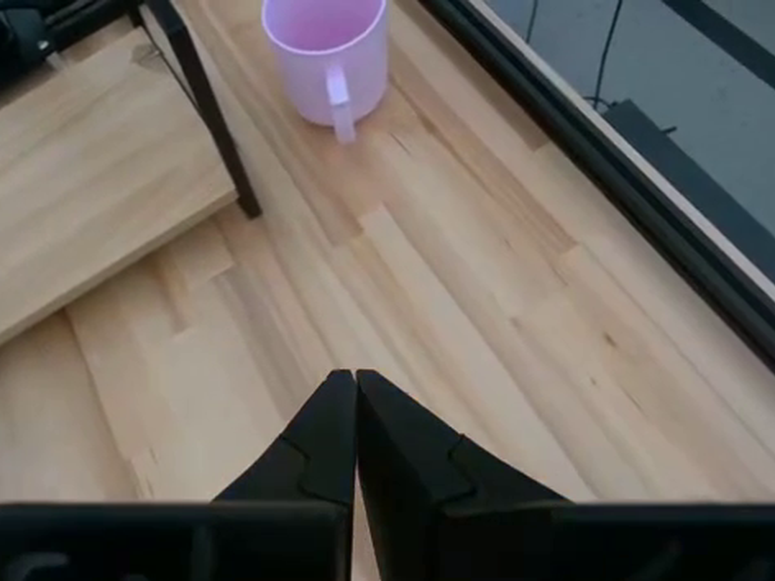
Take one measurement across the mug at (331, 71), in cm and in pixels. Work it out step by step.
Real size ≈ 7.9 cm
Edges: (279, 71), (386, 71)
Size in pixels = 386 - 279 = 107 px
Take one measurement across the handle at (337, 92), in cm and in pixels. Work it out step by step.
Real size ≈ 5.4 cm
Edges: (333, 66), (346, 142)
Size in pixels = sqrt((346 - 333)^2 + (142 - 66)^2) = 77 px
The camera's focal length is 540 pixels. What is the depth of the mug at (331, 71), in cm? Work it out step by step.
Distance from the camera = focal length * real size / size in pixels = 540 * 7.9 / 107 = 39.9 cm
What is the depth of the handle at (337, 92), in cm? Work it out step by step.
Distance from the camera = focal length * real size / size in pixels = 540 * 5.4 / 77 = 37.9 cm
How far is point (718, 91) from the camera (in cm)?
131.6
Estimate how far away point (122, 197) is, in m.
0.397
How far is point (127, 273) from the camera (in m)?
0.426
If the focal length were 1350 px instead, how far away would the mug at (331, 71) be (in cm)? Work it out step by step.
Distance from the camera = focal length * real size / size in pixels = 1350 * 7.9 / 107 = 99.7 cm
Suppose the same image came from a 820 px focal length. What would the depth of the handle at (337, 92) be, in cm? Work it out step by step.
Distance from the camera = focal length * real size / size in pixels = 820 * 5.4 / 77 = 57.5 cm
